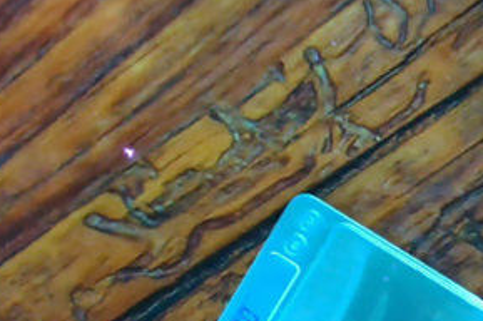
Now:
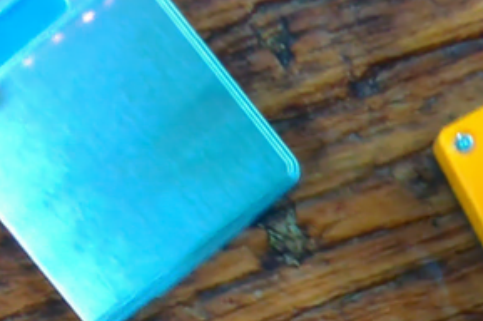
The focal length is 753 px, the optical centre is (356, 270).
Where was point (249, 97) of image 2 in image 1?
[461, 285]
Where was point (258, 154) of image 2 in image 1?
out of view
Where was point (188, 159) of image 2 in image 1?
out of view
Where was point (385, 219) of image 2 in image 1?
out of view
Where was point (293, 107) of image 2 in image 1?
out of view
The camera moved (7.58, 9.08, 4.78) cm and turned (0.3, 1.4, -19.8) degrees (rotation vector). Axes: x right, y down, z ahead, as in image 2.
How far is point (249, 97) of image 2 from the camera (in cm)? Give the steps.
In image 1: (461, 285)
Lens distortion: small
Without the rotation = (461, 285) rotated by (-0.3, -1.4, 19.8) degrees = (431, 320)
Shift in y = 320 − 97 = 223 px
Pixels from centre = 320 − 270 = 50 px
Depth = (focal length × move down − pixels from centre × move ahead) ÷ shift = (753 × 9.08 − 50 × 4.78) ÷ 223 = (6837.24 − 239) ÷ 223 = 6598.24 ÷ 223 = 29.6 cm
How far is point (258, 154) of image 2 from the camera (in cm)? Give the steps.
In image 1: out of view, so can't triangulate
Depth ≈ 28.7 cm
